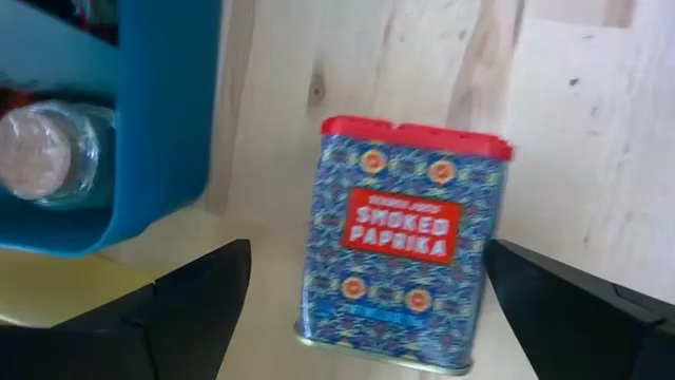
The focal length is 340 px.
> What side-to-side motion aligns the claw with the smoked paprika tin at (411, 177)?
1.3 cm right to line up with the smoked paprika tin.
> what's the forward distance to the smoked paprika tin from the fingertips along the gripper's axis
Roughly 0.9 cm.
